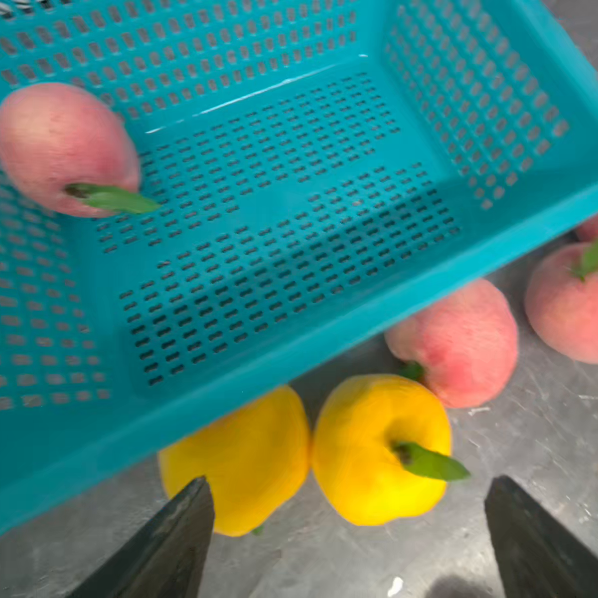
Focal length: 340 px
Would moving the gripper 5.4 inches in its pointing direction leave it still before the turquoise basket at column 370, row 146? Return a boolean. true
Measure the sideways offset of the speckled pink peach at column 459, row 337 from the jaws. In inches, please. 2.3 inches to the right
Hey, is the hand aimed at the turquoise basket to within about 1 inch? Return a boolean. false
